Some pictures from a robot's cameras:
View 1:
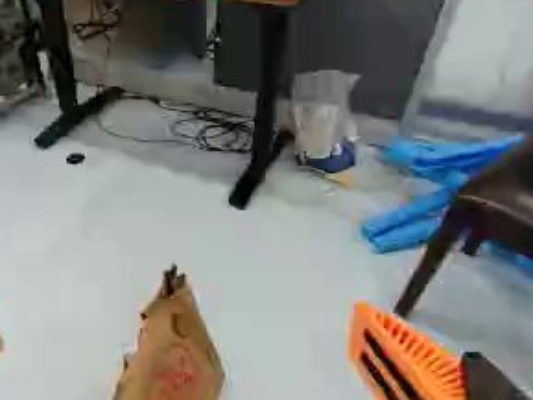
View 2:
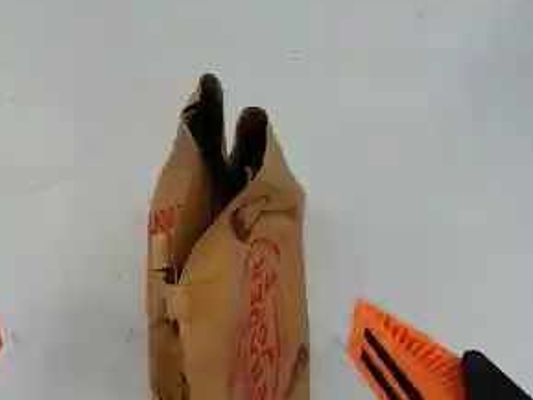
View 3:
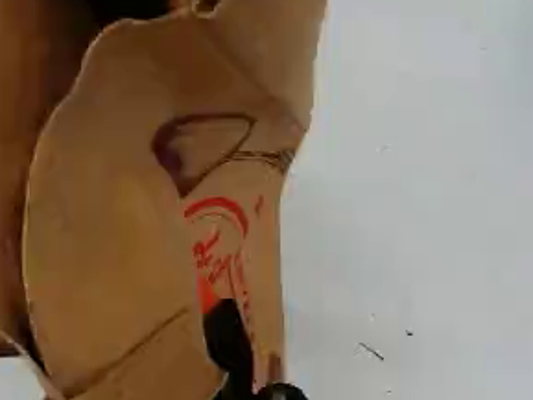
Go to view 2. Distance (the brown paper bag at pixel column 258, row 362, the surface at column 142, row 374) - 0.7 feet
